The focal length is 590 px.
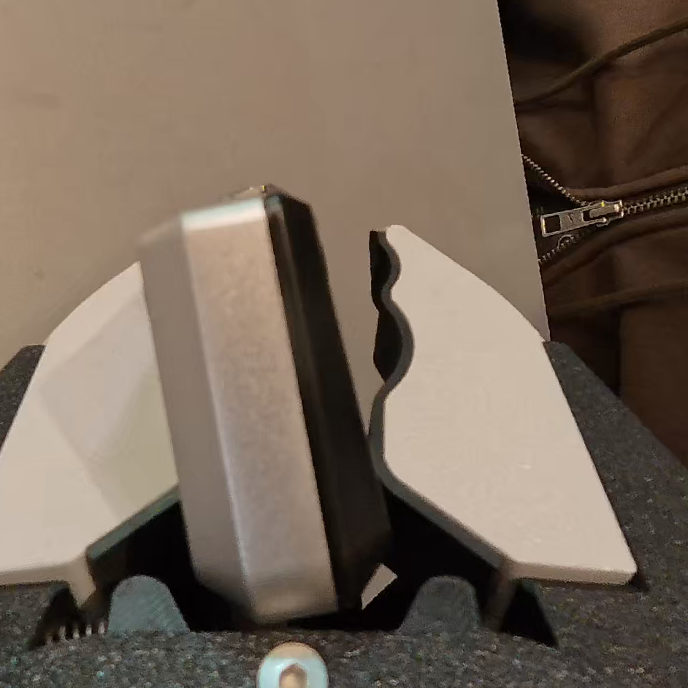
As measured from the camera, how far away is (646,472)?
7.8 cm

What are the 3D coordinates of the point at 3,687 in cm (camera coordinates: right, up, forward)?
(-2.9, -2.8, 5.1)

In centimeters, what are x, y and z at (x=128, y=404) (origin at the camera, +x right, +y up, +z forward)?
(-3.1, -0.8, 8.1)

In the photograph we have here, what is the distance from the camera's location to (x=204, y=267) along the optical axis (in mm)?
48

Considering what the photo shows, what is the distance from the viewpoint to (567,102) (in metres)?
0.280

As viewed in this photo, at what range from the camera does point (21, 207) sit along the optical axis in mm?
120

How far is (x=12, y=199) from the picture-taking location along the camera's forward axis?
11.9 cm

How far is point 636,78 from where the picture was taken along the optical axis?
0.832 ft

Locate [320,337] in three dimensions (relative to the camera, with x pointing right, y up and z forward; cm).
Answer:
(-0.3, 0.1, 5.3)

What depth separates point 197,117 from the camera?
15.5cm

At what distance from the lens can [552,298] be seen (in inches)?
11.01

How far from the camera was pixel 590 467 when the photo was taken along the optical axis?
78 mm
